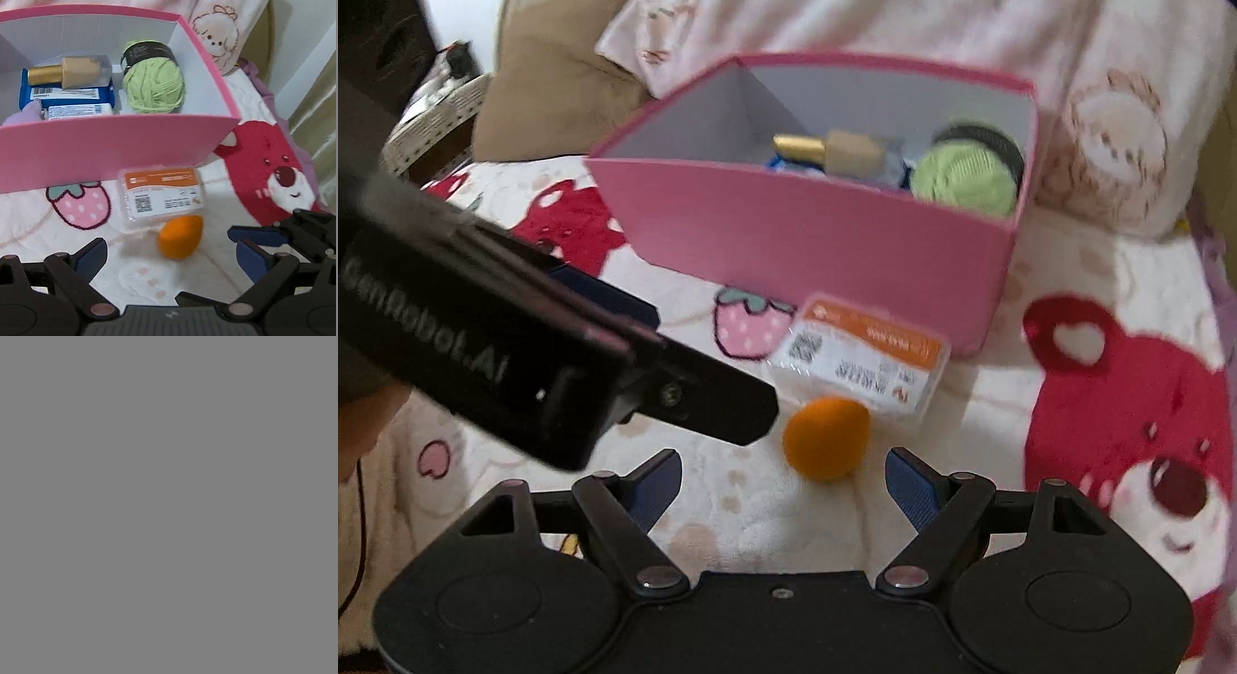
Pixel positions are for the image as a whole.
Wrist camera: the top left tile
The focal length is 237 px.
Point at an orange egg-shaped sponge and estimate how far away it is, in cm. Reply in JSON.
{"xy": [179, 238], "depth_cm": 23.2}
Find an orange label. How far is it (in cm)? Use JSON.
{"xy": [163, 197], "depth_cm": 24.1}
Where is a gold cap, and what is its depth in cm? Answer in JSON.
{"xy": [45, 74], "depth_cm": 23.2}
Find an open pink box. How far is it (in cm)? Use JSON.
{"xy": [72, 156], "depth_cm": 19.2}
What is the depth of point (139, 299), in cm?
21.7
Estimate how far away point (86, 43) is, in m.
0.260
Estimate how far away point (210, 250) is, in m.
0.266
